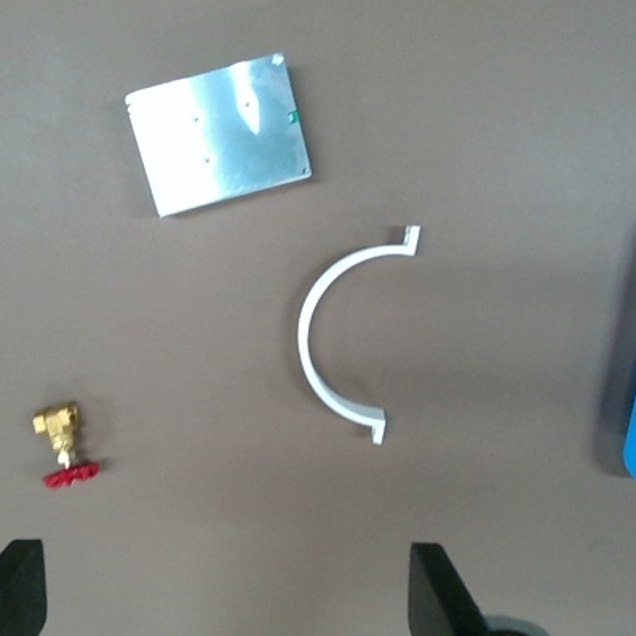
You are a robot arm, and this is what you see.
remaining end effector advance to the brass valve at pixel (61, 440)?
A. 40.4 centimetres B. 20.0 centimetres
A
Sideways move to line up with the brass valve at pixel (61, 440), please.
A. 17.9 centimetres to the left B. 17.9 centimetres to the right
A
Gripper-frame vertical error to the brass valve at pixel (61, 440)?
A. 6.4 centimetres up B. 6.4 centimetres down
B
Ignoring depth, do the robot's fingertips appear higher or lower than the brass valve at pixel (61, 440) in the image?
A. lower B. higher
A
